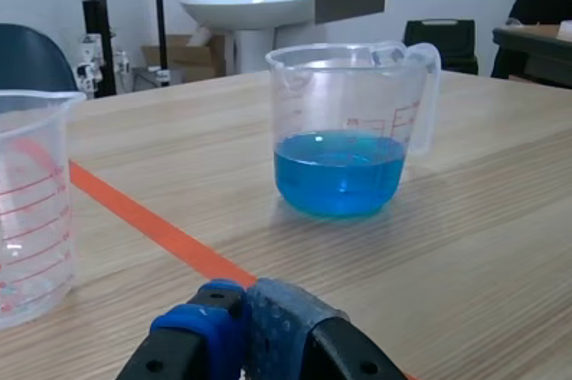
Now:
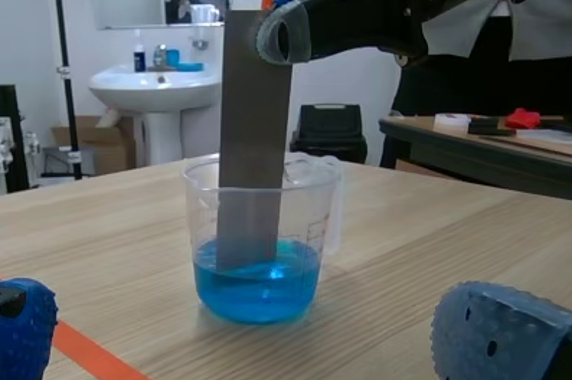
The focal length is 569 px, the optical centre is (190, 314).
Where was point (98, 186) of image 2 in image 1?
[186, 92]
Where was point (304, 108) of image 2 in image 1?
[411, 24]
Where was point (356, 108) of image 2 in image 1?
[470, 24]
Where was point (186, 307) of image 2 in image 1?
[265, 199]
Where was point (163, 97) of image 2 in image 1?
[257, 12]
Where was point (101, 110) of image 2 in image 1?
[192, 28]
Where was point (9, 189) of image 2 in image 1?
hidden
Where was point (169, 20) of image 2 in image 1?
out of view
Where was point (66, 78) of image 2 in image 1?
out of view
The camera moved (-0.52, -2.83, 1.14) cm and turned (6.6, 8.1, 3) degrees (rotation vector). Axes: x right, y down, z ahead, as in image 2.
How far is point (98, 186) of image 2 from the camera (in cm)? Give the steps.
Same point in image 1: (186, 92)
Lens distortion: small
Without the rotation = (186, 92) rotated by (-6.6, -8.1, -3) degrees = (97, 165)
Disparity in y = 165 - 186 = -21 px
Pixels from centre = 165 - 314 = -149 px
Depth = (focal length × move down - pixels from centre × move ahead) / disparity = (569 × (-2.83) - (-149) × 1.14) / (-21) = (-1610.27 - (-169.86)) / (-21) = -1440.41 / (-21) = 68.6 cm
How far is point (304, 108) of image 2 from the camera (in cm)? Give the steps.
Same point in image 1: (411, 24)
Lens distortion: small
Without the rotation = (411, 24) rotated by (-6.6, -8.1, -3) degrees = (302, 104)
Disparity in y = 104 - 108 = -4 px, too small to triangulate
Depth ≈ 238.6 cm
